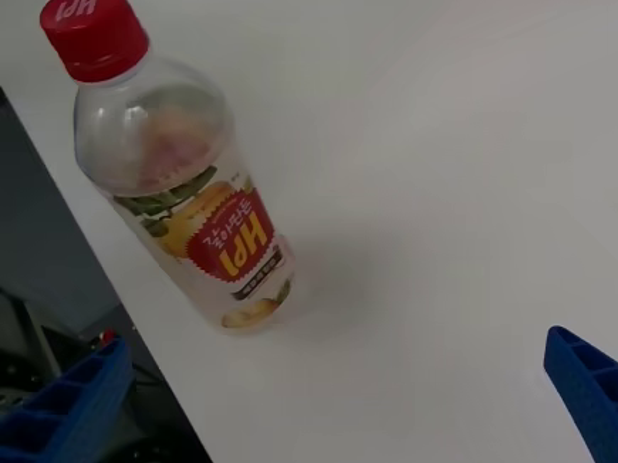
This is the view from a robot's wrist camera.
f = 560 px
Measured across, the bottle comes to 2.5 inches.
The bottle has a depth from the camera of 9.0 inches.
